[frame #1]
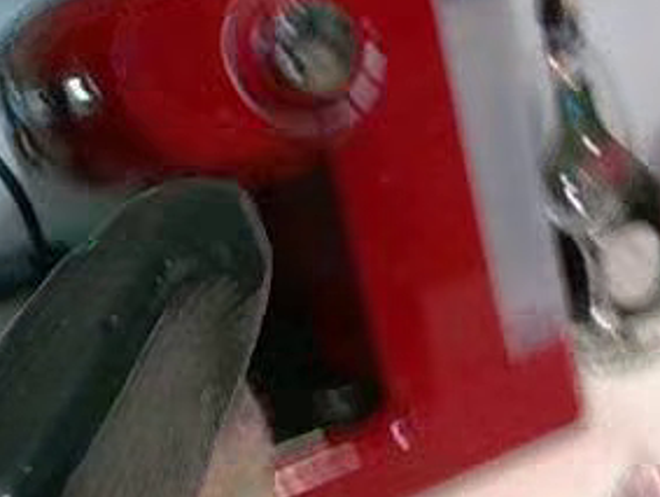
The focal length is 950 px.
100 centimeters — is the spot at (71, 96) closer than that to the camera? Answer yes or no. yes
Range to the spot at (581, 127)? 63.1 centimeters
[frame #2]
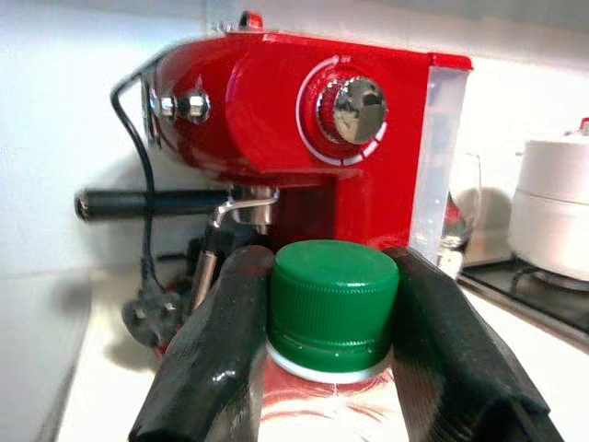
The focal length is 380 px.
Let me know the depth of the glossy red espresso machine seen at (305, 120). 24.5 centimeters
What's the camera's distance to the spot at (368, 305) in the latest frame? 7.2 centimeters
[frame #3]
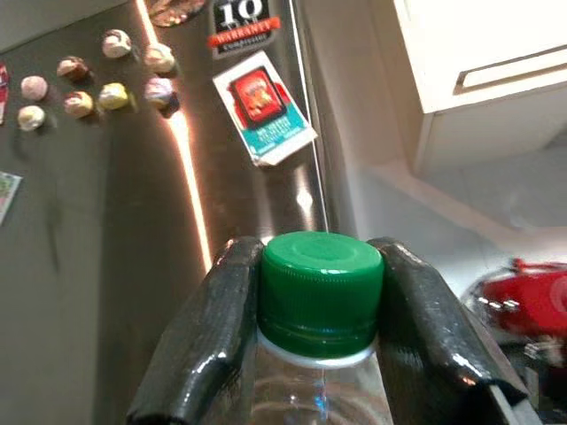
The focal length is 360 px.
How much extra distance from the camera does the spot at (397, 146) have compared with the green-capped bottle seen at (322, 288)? 76.4 centimeters
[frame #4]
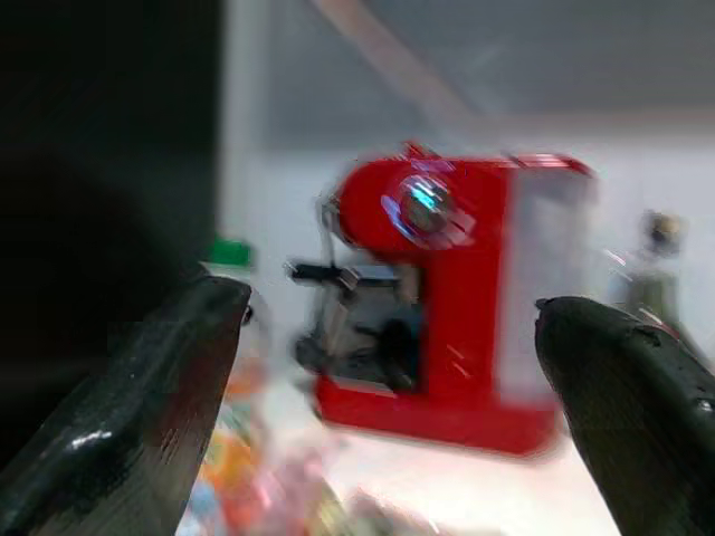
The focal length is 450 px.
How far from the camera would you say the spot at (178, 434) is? 6.7 centimeters
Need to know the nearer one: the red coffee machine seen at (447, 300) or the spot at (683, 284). the red coffee machine seen at (447, 300)
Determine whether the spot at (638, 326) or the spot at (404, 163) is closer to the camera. the spot at (638, 326)
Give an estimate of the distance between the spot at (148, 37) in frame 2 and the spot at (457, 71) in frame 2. 30.7 centimeters
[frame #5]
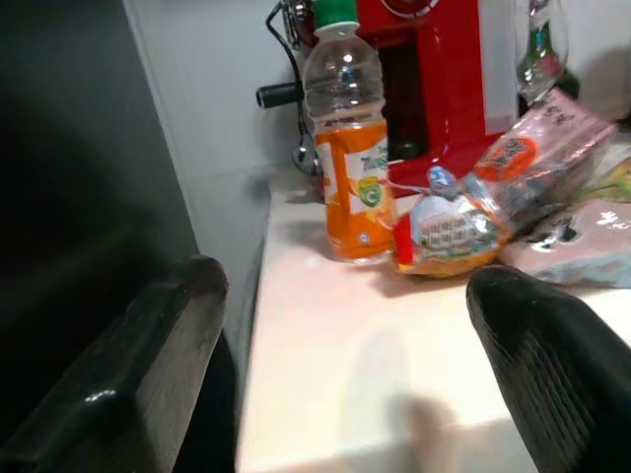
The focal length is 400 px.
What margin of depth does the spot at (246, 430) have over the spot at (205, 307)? 7.4 centimeters
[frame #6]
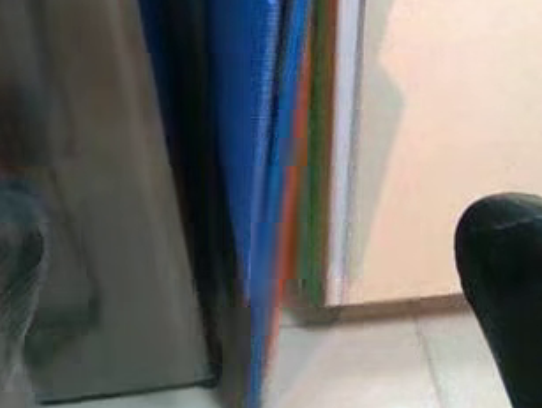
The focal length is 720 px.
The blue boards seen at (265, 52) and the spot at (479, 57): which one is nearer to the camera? the blue boards seen at (265, 52)
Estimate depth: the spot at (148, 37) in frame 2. 39.0 centimeters
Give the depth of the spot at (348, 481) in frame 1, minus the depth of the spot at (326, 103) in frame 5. 19.3 centimeters
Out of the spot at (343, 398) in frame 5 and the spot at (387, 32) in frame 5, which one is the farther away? the spot at (387, 32) in frame 5
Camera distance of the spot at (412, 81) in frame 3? 62.3 centimeters
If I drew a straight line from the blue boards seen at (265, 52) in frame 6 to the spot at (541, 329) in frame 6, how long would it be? 39.0 centimeters
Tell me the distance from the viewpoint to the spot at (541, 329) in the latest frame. 8.7 centimeters
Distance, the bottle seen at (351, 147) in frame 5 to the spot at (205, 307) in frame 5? 22.0 centimeters
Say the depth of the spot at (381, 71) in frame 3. 85.0 centimeters
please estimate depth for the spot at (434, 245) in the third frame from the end 42.1 centimeters
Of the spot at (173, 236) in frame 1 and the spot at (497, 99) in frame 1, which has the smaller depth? the spot at (173, 236) in frame 1
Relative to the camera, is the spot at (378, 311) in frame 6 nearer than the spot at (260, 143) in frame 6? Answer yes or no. no
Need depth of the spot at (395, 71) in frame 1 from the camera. 45.1 centimeters
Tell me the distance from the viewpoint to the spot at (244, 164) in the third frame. 43.4 centimeters
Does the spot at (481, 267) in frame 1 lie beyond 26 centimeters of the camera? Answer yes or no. yes
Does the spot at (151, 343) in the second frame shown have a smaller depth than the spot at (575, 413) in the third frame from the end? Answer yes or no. no
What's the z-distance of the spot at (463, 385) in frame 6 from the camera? 88.6 centimeters
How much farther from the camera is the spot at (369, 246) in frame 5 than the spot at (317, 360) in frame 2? 22.4 centimeters
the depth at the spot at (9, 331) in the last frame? 8.6 centimeters
